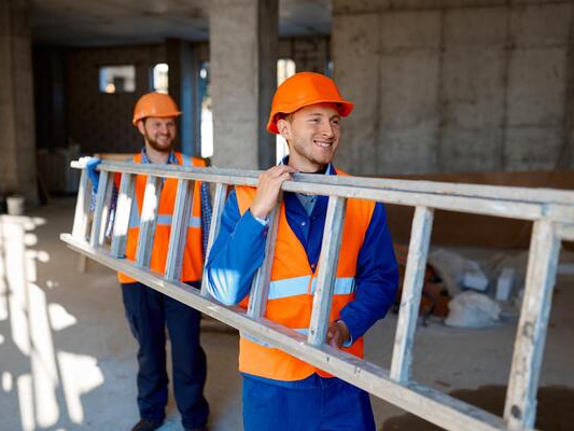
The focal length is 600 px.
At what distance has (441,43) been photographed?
9813 millimetres

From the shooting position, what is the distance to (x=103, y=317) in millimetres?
6332

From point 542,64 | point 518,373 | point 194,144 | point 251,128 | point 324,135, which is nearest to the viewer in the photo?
point 518,373

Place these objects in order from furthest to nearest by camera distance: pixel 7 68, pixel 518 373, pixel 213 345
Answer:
pixel 7 68
pixel 213 345
pixel 518 373

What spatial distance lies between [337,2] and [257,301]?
342 inches

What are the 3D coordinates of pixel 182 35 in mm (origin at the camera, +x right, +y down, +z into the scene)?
(-3476, -6001, 19963)

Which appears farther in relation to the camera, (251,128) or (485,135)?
(485,135)

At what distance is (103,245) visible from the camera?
3554mm

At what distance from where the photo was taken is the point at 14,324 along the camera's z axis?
603 cm

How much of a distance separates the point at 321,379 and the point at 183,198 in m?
1.04

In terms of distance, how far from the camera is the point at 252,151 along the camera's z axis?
754cm

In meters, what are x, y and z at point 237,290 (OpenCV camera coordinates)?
(-0.18, 0.28, 2.23)

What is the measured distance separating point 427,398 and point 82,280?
6989mm

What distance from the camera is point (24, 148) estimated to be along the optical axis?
14343mm

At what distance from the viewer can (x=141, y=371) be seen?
3.93 meters

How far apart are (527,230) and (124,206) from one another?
325 inches

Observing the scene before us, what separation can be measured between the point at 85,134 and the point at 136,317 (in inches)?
860

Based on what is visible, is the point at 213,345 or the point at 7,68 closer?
the point at 213,345

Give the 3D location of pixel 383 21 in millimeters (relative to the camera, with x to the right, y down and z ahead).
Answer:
(1596, -3201, 9901)

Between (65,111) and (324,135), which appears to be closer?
(324,135)

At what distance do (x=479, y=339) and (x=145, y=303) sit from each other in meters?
3.49

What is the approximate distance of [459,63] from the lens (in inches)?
386

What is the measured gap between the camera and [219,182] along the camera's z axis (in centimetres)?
242
